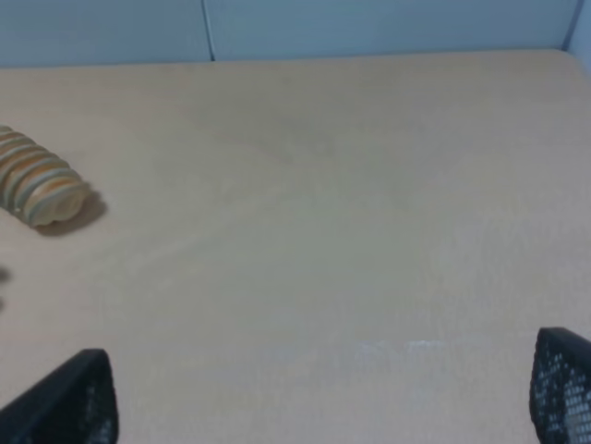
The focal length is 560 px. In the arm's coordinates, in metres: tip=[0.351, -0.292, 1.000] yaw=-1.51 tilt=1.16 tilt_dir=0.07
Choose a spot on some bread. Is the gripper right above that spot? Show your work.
Bread: at (42, 190)
Going straight down, the gripper lands: below the picture
Offset right in the picture ≈ -0.201 m
Offset up in the picture ≈ 0.279 m
Picture right, in the arm's axes = (cos(yaw), sin(yaw)) = (cos(-1.51), sin(-1.51)) = (0.061, -0.998)
Picture up, in the arm's axes = (-sin(yaw), cos(yaw)) = (0.998, 0.061)
Move = offset right × picture right + offset up × picture up = -0.201 × (0.061, -0.998) + 0.279 × (0.998, 0.061) = (0.266, 0.218) m
New position = tip + move = (0.351, -0.292) + (0.266, 0.218) = (0.617, -0.074) m
Length of the move = √(0.266² + 0.218²) = 0.344 m
Lined up (within 0.02 m)? 0.344 ≥ 0.02, so no
